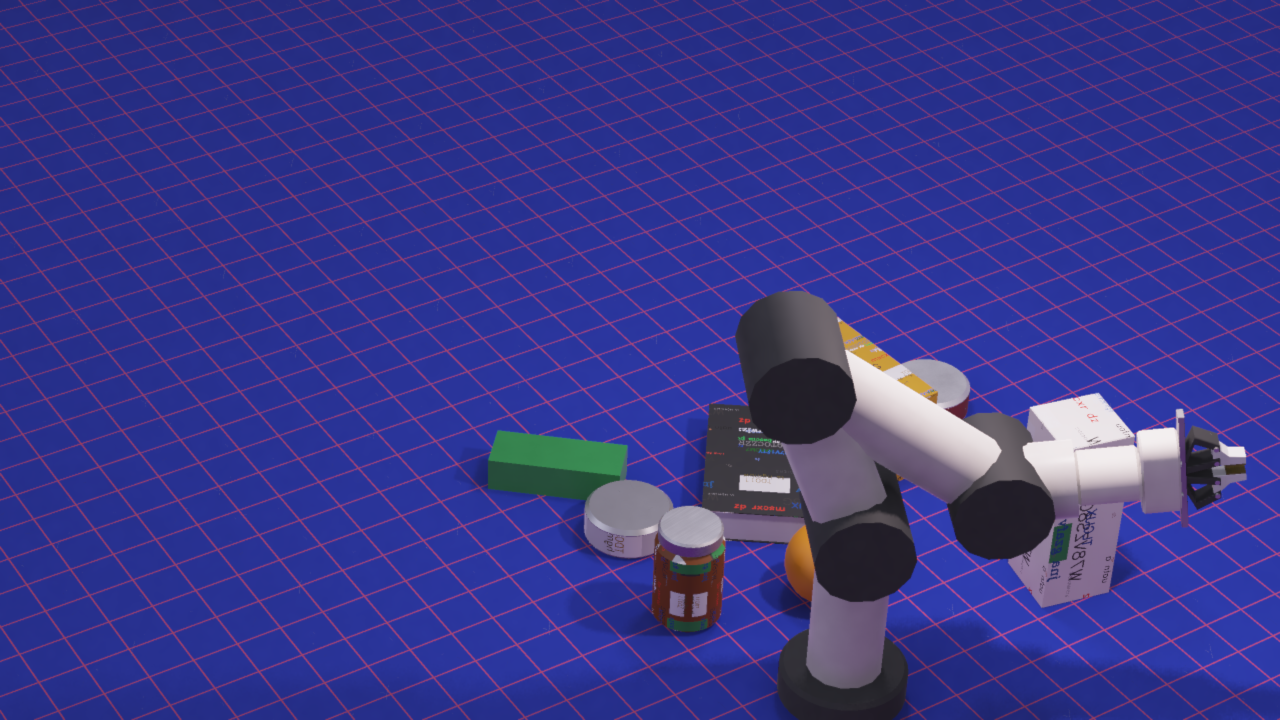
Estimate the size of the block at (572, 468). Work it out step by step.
Physical span ≈ 13.5 cm
Opposite edges: (488, 459), (625, 475)
Span in pixels = √((625 − 488)² + (475 − 459)²) = 138 px
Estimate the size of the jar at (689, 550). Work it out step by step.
Physical span ≈ 11.6 cm
Opposite edges: (686, 631), (691, 506)
Span in pixels = √((691 − 686)² + (631 − 506)²) = 125 px
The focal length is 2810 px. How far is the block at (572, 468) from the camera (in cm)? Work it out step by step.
Depth = focal length × physical span ÷ span in pixels = 2810 × 13.5 ÷ 138 = 274.9 cm
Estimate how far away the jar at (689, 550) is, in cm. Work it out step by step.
Depth = focal length × physical span ÷ span in pixels = 2810 × 11.6 ÷ 125 = 260.8 cm
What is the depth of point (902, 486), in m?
2.781
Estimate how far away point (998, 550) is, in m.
2.422
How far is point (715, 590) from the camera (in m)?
2.570
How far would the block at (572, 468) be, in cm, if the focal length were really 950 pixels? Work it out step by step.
Depth = focal length × physical span ÷ span in pixels = 950 × 13.5 ÷ 138 = 92.9 cm
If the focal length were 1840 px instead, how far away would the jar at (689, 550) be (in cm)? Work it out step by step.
Depth = focal length × physical span ÷ span in pixels = 1840 × 11.6 ÷ 125 = 170.8 cm
